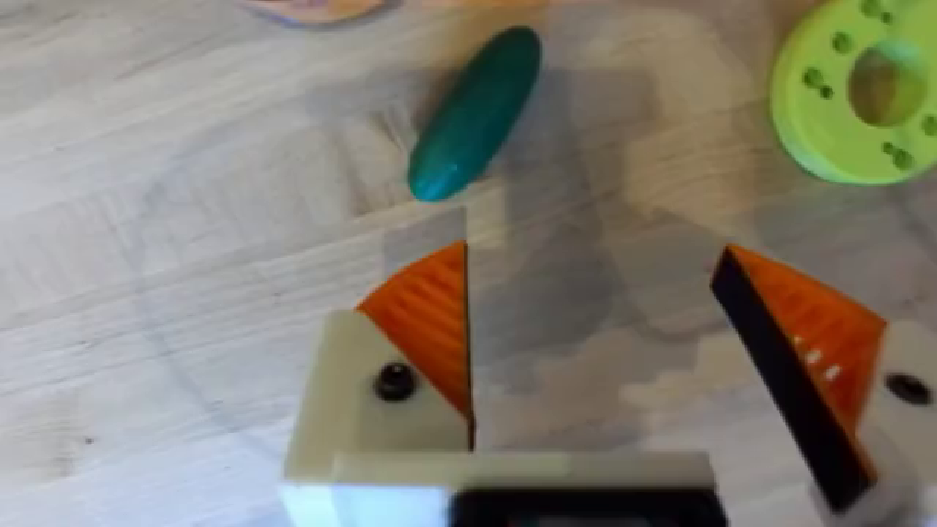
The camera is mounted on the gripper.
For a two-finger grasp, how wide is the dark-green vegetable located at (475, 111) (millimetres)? 36 mm.
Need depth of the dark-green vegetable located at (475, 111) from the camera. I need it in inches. 9.6 in.
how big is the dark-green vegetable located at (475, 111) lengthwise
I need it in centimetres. 9.6 cm.
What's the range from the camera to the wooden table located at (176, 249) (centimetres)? 27.1 cm.
